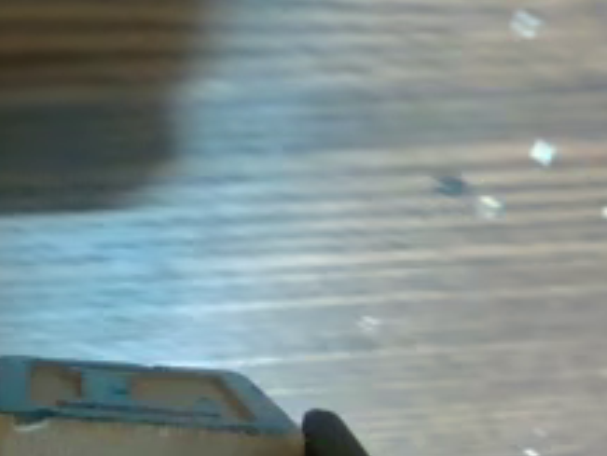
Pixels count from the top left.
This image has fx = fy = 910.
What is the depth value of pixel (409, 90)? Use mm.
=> 120 millimeters from the camera.
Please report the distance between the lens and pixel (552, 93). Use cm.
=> It's about 12.7 centimeters away.
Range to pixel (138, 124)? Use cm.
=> Its depth is about 11.3 centimeters.
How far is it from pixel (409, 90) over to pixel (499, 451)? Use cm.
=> Looks like 9.5 centimeters.
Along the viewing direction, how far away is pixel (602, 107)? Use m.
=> Roughly 0.131 meters.
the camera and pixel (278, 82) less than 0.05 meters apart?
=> No
